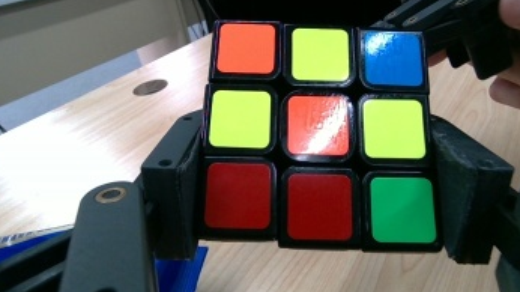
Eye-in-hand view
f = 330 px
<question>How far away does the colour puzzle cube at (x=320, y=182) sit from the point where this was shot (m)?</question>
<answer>0.080 m</answer>
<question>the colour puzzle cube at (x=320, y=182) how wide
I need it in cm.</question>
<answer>5.8 cm</answer>
